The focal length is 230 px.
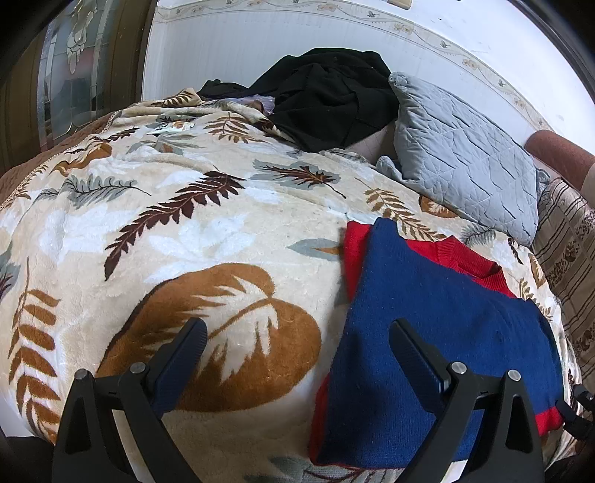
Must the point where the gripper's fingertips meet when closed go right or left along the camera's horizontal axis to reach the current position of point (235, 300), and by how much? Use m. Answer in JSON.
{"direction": "left", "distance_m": 0.044}

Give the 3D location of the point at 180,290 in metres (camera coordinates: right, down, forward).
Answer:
(-0.085, 0.026, 0.150)

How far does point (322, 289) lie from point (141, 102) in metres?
0.683

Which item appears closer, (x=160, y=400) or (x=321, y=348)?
(x=160, y=400)

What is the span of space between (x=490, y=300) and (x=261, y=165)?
397 mm

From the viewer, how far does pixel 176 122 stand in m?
0.415

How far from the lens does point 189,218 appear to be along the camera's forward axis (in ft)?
0.696

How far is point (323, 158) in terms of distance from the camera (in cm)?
43.3

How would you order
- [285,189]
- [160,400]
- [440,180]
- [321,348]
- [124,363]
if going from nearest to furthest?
[160,400]
[124,363]
[321,348]
[285,189]
[440,180]

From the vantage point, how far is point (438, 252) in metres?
0.275

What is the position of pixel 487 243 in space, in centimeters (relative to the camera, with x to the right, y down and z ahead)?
(44.5, -2.7, 39.4)

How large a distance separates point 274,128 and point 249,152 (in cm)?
13.8

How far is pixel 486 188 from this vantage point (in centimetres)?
39.6

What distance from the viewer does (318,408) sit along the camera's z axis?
115 millimetres

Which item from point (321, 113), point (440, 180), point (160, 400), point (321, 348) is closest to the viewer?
point (160, 400)

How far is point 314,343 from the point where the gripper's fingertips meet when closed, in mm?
39

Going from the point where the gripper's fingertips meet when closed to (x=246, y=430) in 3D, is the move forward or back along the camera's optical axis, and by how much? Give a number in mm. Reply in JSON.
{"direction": "back", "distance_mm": 34}

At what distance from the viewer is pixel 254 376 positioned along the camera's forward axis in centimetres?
12.2

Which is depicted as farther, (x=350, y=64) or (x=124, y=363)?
(x=350, y=64)

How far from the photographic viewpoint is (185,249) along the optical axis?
7.16 inches

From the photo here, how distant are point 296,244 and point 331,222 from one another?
0.068m

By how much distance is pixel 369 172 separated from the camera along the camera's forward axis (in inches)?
17.18

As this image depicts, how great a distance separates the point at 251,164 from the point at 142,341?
31.7cm

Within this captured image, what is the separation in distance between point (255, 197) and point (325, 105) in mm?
377

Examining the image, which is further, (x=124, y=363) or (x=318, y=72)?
(x=318, y=72)

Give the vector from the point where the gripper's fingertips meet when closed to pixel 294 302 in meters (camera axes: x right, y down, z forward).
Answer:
(-0.001, 0.002, 0.044)

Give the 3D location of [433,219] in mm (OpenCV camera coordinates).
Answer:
(269, -72, 389)
